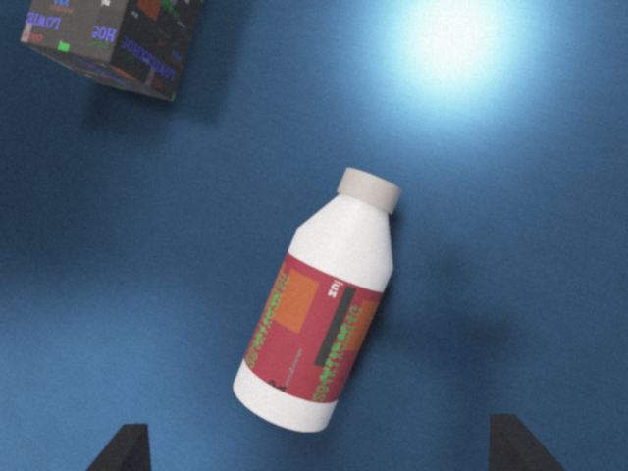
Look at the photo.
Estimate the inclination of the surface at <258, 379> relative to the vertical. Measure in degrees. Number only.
70

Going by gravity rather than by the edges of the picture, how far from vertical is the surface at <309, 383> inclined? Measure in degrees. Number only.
58

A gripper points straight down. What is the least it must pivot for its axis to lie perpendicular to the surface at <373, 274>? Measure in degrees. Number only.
52

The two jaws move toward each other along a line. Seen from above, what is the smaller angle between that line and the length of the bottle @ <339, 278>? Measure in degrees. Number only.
65

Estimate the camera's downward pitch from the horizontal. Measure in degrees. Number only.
74

